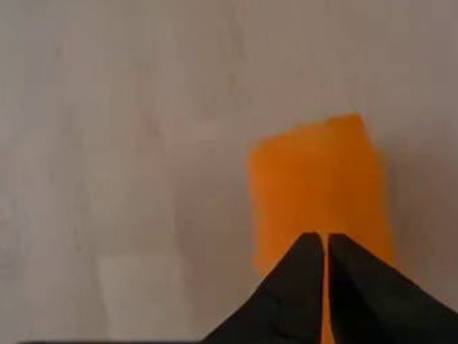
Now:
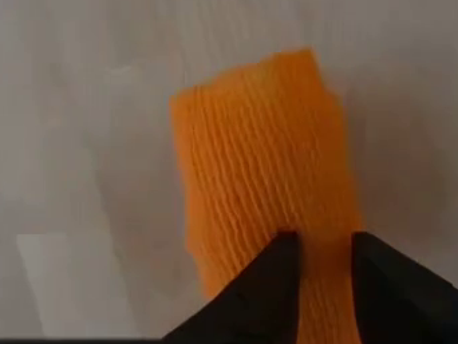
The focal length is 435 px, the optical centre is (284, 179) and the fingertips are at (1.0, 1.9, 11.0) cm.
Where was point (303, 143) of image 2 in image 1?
[350, 187]
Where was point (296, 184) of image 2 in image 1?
[345, 220]
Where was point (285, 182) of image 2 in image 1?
[337, 218]
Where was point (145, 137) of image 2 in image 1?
[219, 179]
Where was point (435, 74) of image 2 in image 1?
[453, 137]
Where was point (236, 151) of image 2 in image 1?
[297, 192]
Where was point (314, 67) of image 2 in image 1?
[361, 127]
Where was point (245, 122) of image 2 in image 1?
[306, 168]
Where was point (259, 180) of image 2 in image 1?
[316, 216]
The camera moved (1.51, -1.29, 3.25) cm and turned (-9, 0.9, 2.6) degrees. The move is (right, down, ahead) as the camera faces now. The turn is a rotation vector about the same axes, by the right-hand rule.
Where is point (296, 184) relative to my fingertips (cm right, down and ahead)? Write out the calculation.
Same point in image 1: (345, 220)
Lens distortion: small
Corrected for the turn = (345, 220) rotated by (9, -0.9, -2.6) degrees = (338, 149)
Parallax in x = 338 - 296 = 42 px
Pixels from centre = 338 - 284 = 54 px
Depth = (focal length * move right - pixels from centre * move ahead) / parallax = (435 * 1.51 - 54 * 3.25) / 42 = (656.85 - 175.5) / 42 = 481.35 / 42 = 11.5 cm
Right of the camera = (x - centre x) * depth / focal length = (296 - 284) * 11.5 / 435 = 0.3 cm
Down from the camera = (y - centre y) * depth / focal length = (184 - 179) * 11.5 / 435 = 0.1 cm
Offset = (right, down, depth) - fingertips = (0.3, 0.1, 11.5) - (1.0, 1.9, 11.0) = (-0.7, -1.8, 0.5) cm
Between the fingers? maybe
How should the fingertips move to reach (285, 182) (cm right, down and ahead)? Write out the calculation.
Same point in image 1: (337, 218)
Lens distortion: small
Corrected for the turn = (337, 218) rotated by (9, -0.9, -2.6) degrees = (330, 147)
Parallax in x = 330 - 285 = 45 px
Pixels from centre = 330 - 284 = 46 px
Depth = (focal length * move right - pixels from centre * move ahead) / parallax = (435 * 1.51 - 46 * 3.25) / 45 = (656.85 - 149.5) / 45 = 507.35 / 45 = 11.3 cm
Right of the camera = (x - centre x) * depth / focal length = (285 - 284) * 11.3 / 435 = 0.0 cm
Down from the camera = (y - centre y) * depth / focal length = (182 - 179) * 11.3 / 435 = 0.1 cm
Offset = (right, down, depth) - fingertips = (0.0, 0.1, 11.3) - (1.0, 1.9, 11.0) = (-1.0, -1.8, 0.3) cm
Between the fingers? maybe
